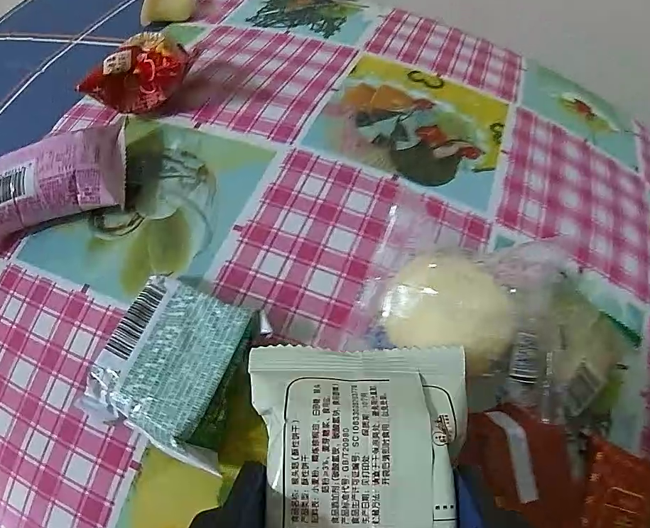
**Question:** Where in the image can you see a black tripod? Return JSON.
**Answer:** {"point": null}

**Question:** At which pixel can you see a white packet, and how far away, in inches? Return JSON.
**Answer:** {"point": [359, 485], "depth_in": 3.7}

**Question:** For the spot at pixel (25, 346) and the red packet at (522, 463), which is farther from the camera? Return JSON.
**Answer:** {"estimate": "spot at pixel (25, 346)"}

